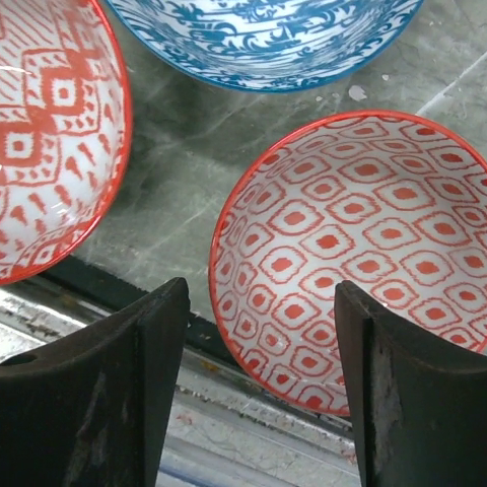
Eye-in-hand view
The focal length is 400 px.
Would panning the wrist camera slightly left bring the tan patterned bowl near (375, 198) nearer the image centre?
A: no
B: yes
A
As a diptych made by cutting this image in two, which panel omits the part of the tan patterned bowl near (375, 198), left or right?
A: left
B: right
A
